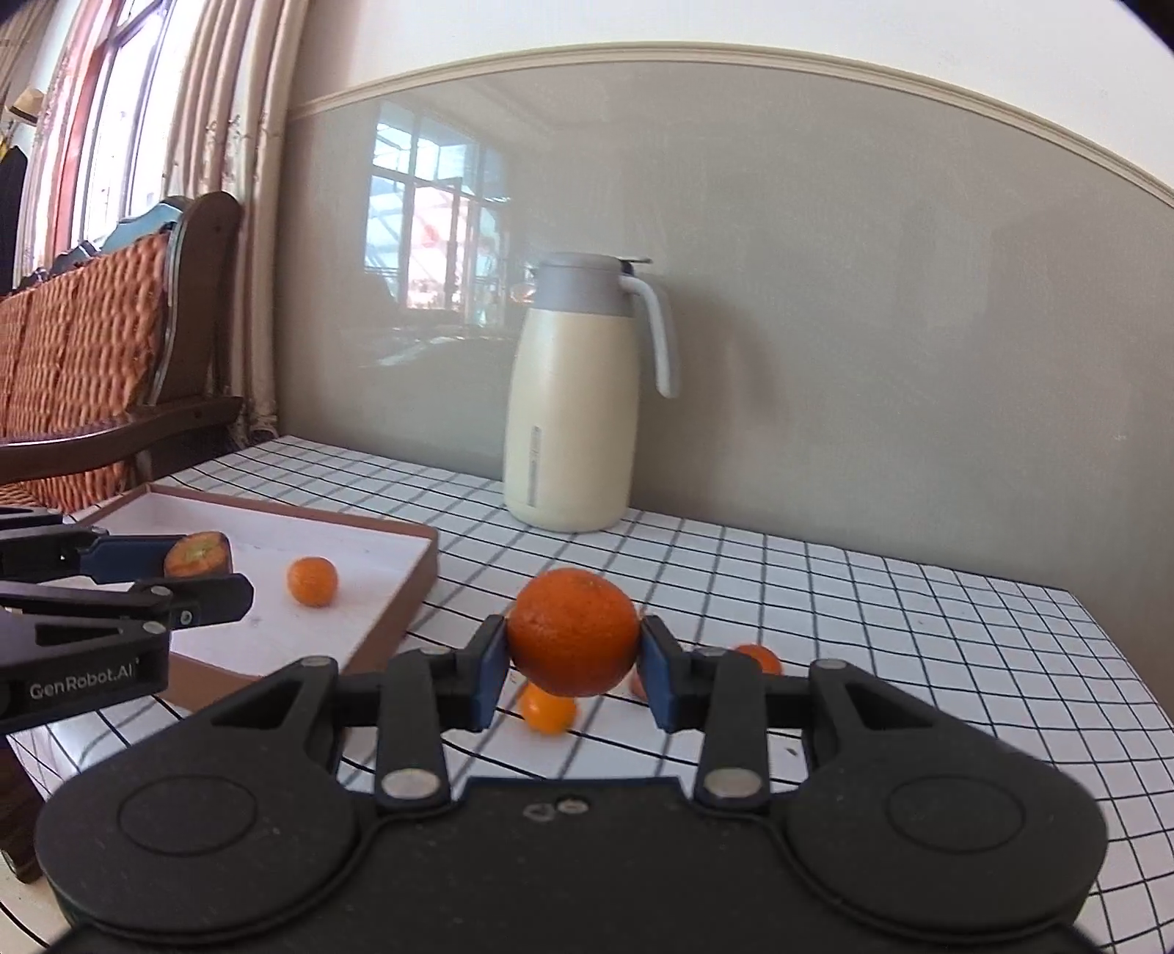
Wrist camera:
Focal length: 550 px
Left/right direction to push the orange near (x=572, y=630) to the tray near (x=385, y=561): left.
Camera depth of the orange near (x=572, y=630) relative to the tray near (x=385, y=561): closer.
